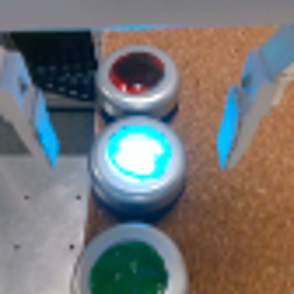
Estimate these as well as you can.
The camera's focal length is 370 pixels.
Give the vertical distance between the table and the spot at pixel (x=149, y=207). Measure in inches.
1.0 in
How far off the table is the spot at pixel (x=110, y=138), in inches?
1.7 in
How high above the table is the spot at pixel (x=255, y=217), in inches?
0.0 in
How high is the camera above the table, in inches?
10.0 in
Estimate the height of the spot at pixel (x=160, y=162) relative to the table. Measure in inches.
1.6 in
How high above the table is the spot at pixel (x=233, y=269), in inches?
0.0 in
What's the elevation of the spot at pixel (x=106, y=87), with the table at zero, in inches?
1.5 in
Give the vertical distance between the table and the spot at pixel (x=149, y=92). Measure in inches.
1.5 in
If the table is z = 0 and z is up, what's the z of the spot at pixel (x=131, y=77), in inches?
1.7 in
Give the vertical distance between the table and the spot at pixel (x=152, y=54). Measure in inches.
1.6 in
